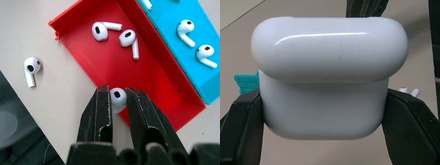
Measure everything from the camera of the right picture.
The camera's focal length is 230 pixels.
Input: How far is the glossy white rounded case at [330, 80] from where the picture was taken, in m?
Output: About 0.073 m from the camera.
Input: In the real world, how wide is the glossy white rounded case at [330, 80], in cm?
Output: Best guess: 4.5 cm.
